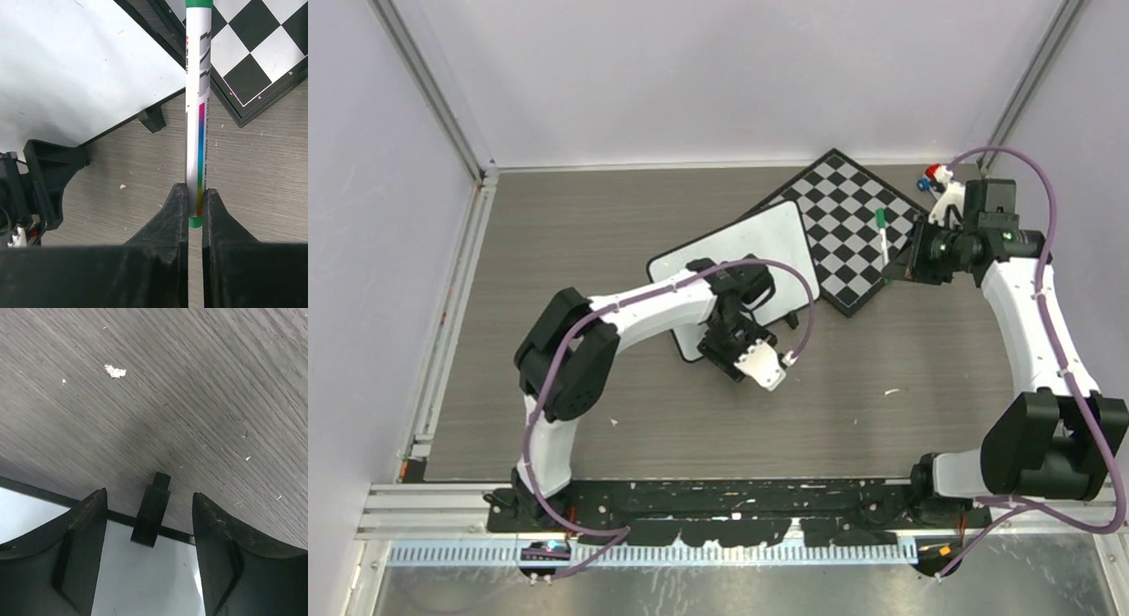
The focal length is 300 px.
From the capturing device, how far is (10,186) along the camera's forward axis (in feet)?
1.07

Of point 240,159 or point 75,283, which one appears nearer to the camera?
point 75,283

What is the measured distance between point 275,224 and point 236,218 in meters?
0.04

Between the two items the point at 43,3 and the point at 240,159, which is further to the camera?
the point at 240,159

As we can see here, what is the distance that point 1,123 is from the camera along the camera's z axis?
389mm

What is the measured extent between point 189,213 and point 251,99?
20.4 centimetres

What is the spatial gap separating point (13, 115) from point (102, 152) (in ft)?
0.37

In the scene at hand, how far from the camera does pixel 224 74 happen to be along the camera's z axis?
28.7 centimetres

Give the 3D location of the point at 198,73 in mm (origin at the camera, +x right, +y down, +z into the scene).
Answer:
(18, -32, 118)

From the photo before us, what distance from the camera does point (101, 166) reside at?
0.44 m

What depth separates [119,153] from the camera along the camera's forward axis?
41.3cm

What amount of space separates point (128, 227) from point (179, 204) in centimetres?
33.0

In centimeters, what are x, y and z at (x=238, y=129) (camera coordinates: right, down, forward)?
(9.0, -2.6, 31.1)

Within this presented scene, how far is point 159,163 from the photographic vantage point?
37.9 centimetres

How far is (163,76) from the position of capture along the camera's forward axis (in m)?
0.30

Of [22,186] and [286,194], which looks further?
[22,186]

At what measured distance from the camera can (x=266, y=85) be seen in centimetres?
26.6

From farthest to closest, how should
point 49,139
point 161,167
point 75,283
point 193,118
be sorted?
point 49,139, point 161,167, point 193,118, point 75,283

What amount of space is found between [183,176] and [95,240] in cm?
19.9

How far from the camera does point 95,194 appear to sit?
1.493 ft

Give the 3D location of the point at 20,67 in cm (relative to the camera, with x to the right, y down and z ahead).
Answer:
(-12.4, -8.2, 30.7)

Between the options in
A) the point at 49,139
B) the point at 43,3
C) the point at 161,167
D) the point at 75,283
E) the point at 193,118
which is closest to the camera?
the point at 75,283

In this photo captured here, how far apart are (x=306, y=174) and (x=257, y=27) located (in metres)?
0.15
